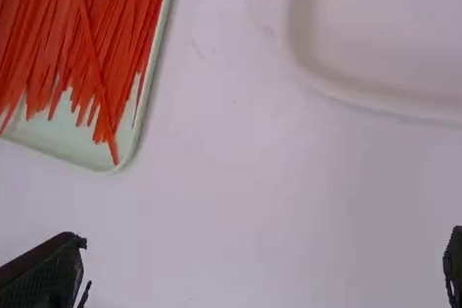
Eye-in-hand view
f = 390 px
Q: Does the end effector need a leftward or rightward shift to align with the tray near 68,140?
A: Pretty sure it's left.
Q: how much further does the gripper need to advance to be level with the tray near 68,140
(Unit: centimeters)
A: Close to 23.9 centimeters.
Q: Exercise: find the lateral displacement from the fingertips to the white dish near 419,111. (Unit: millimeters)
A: For the white dish near 419,111: 99 millimeters to the right.
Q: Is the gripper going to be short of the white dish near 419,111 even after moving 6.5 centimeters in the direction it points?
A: Yep.
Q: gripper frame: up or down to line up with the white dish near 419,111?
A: In the gripper's own frame, pointing straight at the white dish near 419,111 requires the gripper to move down.
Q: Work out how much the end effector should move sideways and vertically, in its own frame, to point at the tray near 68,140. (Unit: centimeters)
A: The alignment correction needed for the tray near 68,140 in the tool frame is 18.5 centimeters to the left and 10.9 centimeters down.
